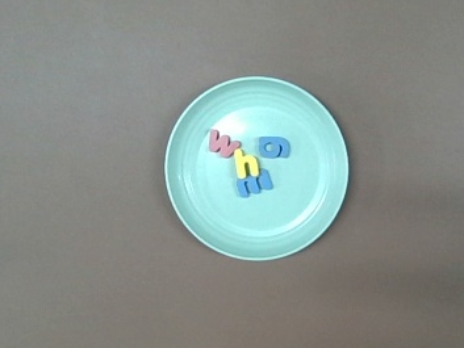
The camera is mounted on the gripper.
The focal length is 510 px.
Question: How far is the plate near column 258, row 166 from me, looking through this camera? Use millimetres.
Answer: Looks like 570 millimetres.

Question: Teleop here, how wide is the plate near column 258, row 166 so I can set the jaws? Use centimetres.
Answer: I'd put it at 19.9 centimetres.

